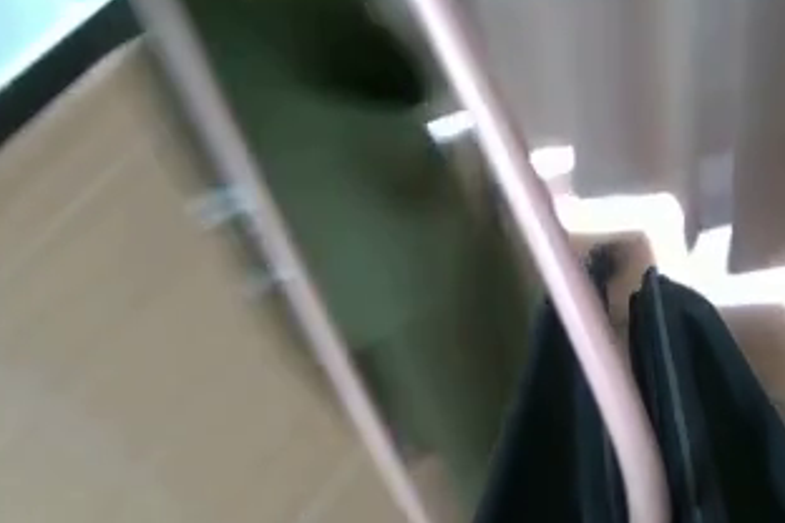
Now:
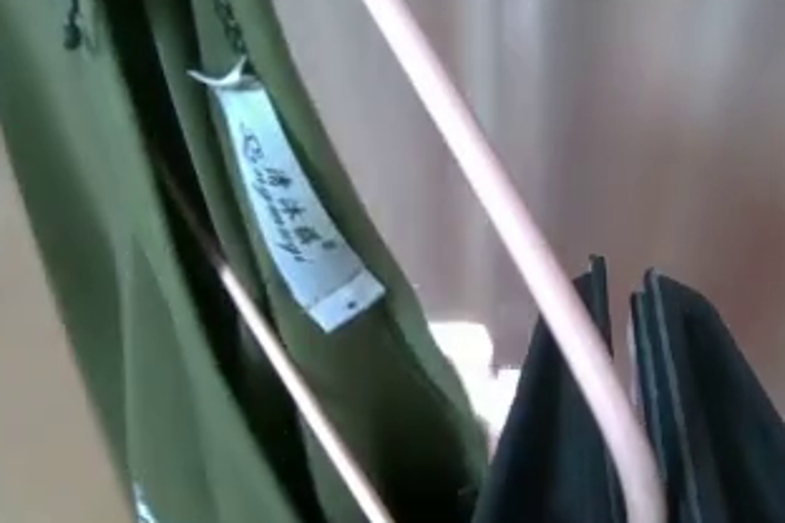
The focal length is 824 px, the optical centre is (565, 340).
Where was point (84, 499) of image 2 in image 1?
[315, 379]
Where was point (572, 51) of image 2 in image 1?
out of view
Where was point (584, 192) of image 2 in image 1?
out of view
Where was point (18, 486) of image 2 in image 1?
[259, 370]
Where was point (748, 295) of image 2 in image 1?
out of view
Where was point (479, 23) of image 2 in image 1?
out of view
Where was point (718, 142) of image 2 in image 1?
out of view
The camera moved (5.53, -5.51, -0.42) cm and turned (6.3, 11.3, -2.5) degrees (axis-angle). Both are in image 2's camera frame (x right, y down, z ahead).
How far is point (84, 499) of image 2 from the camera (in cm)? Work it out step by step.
Match in image 1: (315, 379)
Lens distortion: small
Corrected for the turn = (315, 379) rotated by (-6.3, -11.3, 2.5) degrees = (116, 462)
Parallax in y = 462 − 499 = -37 px
Pixels from centre = 462 − 340 = 122 px
Depth = (focal length × move down − pixels from centre × move ahead) ÷ parallax = (824 × (-5.51) − 122 × (-0.42)) ÷ (-37) = (-4540.24 − (-51.24)) ÷ (-37) = -4489 ÷ (-37) = 121.3 cm
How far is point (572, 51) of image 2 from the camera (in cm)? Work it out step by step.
Match in image 1: out of view, so can't triangulate
Depth by eye ≈ 67.9 cm
